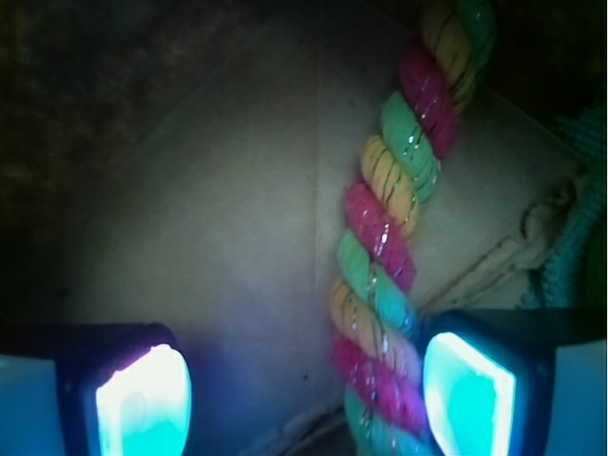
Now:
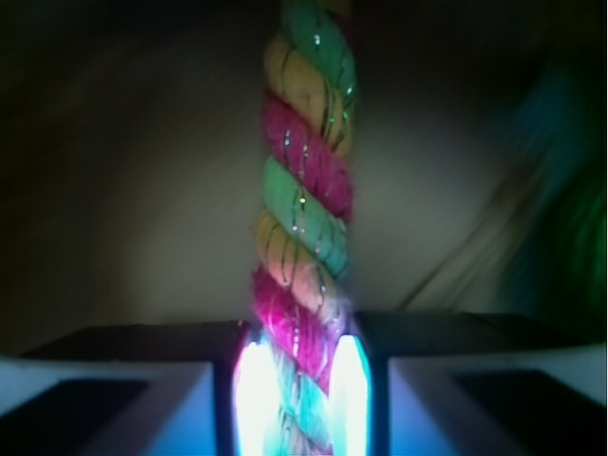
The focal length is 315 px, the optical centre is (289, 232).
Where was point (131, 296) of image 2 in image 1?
[89, 239]
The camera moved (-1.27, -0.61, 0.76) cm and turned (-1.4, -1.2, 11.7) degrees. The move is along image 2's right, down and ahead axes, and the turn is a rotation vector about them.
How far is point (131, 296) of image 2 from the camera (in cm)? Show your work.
Same point in image 1: (89, 239)
Lens distortion: too large to triangulate
Depth by eye ≈ 8.5 cm
